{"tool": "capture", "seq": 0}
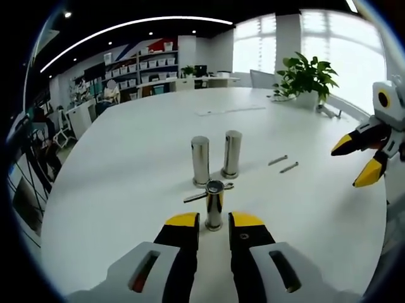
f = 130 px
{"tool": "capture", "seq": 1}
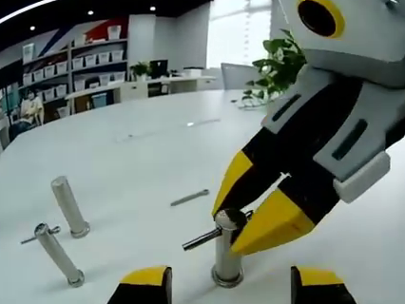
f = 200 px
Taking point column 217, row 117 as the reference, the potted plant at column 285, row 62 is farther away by 10.6 cm.
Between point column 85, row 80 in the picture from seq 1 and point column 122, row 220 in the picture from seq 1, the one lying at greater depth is point column 85, row 80 in the picture from seq 1.
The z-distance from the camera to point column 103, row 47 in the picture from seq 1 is 401.5 cm.
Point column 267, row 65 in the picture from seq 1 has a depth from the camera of 72.6 cm.
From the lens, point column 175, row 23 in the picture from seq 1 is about 485.9 cm away.
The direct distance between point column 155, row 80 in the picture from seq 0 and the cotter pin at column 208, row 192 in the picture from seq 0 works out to 500.3 cm.
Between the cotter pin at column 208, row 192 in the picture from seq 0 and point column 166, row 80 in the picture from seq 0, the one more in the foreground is the cotter pin at column 208, row 192 in the picture from seq 0.
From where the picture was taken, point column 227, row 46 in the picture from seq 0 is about 342.4 cm away.
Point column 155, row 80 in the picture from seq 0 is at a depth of 388.2 cm.
